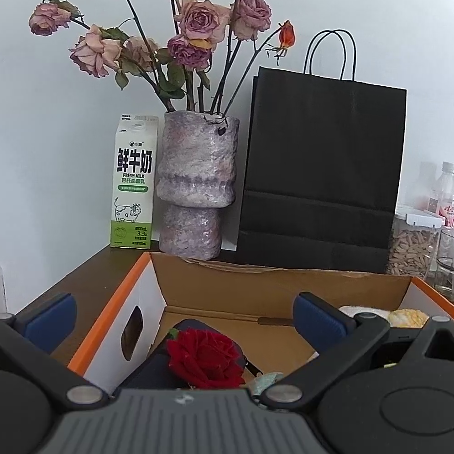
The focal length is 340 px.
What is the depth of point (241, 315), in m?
0.37
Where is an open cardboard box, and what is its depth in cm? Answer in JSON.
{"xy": [262, 285], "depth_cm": 36.3}
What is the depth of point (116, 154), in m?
0.56
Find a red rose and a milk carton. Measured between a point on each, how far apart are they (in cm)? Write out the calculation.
Red rose: pixel (207, 358), depth ≈ 20.1 cm
Milk carton: pixel (134, 185), depth ≈ 56.9 cm
Offset in the image plane ≈ 16.9 cm
Depth offset = 56.9 - 20.1 = 36.8 cm
Total distance = √(offset in the image plane² + depth offset²) = √(16.9² + 36.8²) = 40.5 cm
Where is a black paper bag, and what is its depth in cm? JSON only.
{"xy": [323, 175], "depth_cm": 49.5}
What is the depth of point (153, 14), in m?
0.60
